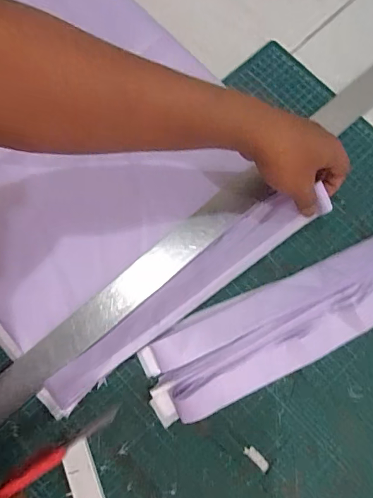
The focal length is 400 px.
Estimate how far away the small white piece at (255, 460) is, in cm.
40.6
